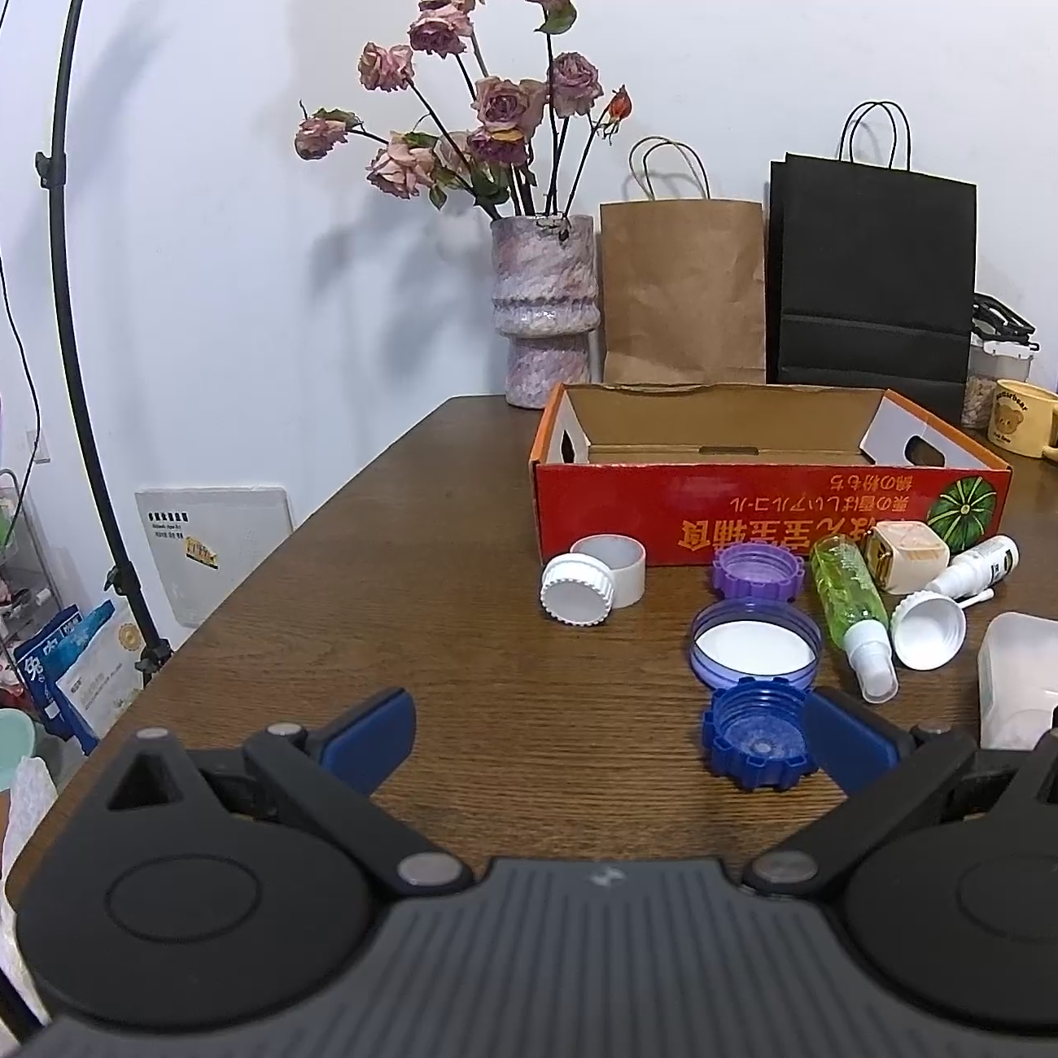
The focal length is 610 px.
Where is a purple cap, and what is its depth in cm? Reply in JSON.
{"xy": [748, 570], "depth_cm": 35.3}
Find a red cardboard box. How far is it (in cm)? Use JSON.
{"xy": [689, 472], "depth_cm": 35.9}
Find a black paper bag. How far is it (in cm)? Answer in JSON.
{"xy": [870, 247], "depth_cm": 62.4}
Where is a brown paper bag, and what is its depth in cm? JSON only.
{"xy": [680, 262], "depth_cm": 70.3}
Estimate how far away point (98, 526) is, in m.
1.05
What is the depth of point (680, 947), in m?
0.05
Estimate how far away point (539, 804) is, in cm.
22.7
